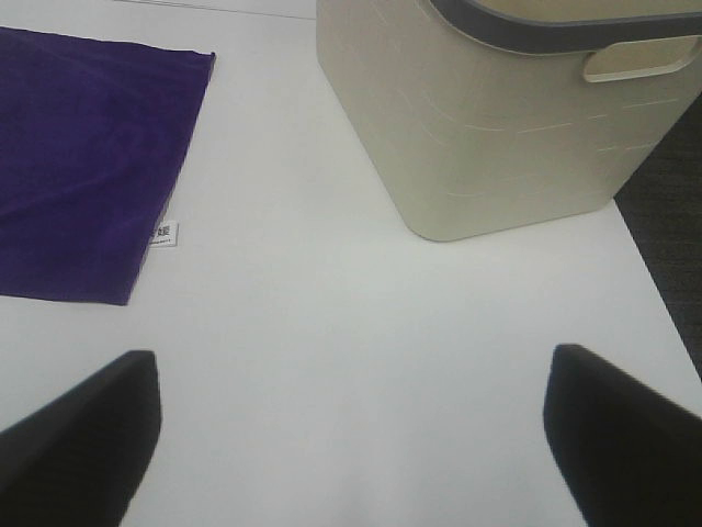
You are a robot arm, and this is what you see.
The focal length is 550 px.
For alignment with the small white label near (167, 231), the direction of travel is left.
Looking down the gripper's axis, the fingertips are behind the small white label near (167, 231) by 12.6 inches.
